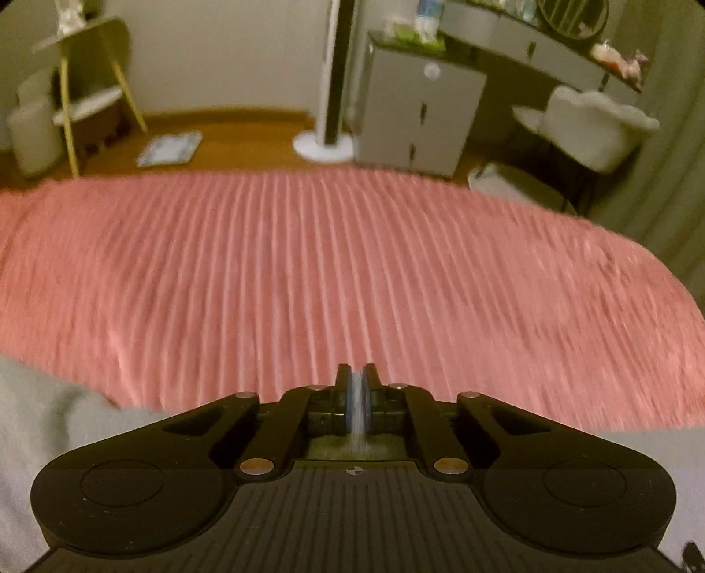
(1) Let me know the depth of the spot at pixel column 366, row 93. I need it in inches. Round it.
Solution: About 41 inches.
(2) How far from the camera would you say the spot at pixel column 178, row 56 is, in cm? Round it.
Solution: 112 centimeters from the camera.
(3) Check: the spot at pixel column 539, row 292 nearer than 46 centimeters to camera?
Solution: Yes.
